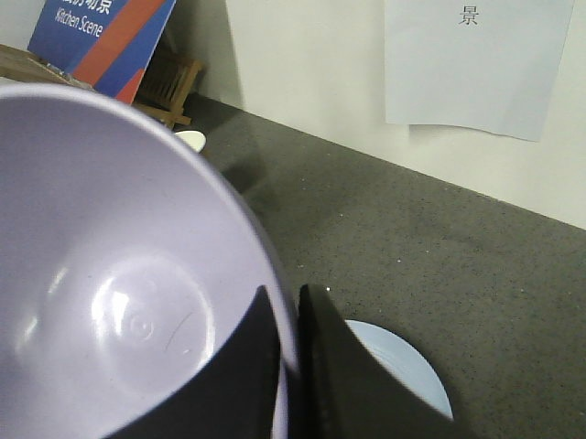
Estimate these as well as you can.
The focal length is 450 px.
Pixel (73, 202) sits 15.5 cm from the camera.
Pixel (127, 326) sits 16.3 cm from the camera.
The distance between the camera and pixel (449, 296) comes out to 56.4 cm.
The depth of pixel (397, 179) is 75.0 cm.
Comparing how far pixel (228, 83) and pixel (101, 347) are from the camera, the nearer is pixel (101, 347).
The z-distance from the camera to pixel (167, 357) is 15.9 cm.
Measured in 3D, the distance from pixel (449, 296) to pixel (397, 179) is 24.3 cm.
The estimated distance from pixel (228, 83) to pixel (101, 347) is 89.9 cm.
